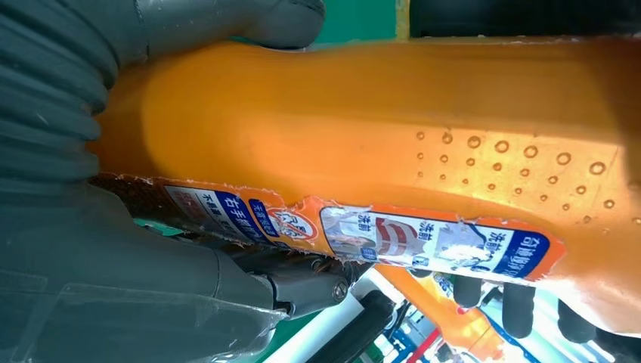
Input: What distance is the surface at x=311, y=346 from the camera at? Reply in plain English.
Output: That's 700 mm.
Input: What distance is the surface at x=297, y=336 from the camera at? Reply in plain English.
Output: That's 687 mm.
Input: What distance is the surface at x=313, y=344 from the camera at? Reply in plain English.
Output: That's 702 mm.
